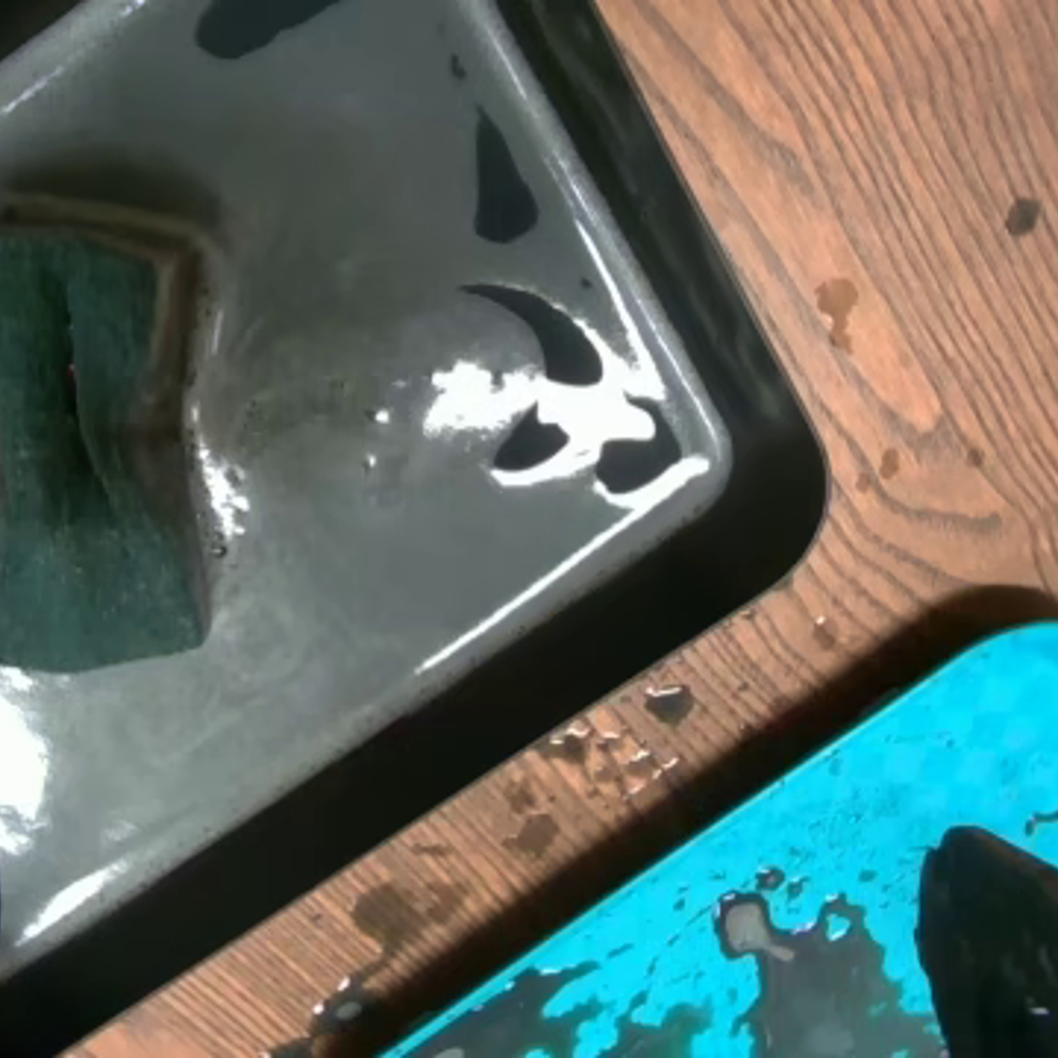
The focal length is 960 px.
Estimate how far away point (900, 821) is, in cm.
29.4
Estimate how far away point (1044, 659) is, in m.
0.280
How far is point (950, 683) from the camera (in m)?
0.280
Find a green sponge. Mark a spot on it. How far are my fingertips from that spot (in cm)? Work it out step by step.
Where the fingertips would meet: at (448, 870), depth ≈ 9.5 cm
Green sponge: at (54, 298), depth ≈ 17.8 cm
Ahead = object depth - fingertip depth = 17.8 - 9.5 = 8.3 cm
Right of the fingertips ≈ -7.5 cm
Down from the fingertips ≈ -7.8 cm
Straight-line distance = sqrt(ahead^2 + right^2 + down^2) = sqrt(8.3^2 + (-7.5)^2 + (-7.8)^2) = 13.6 cm
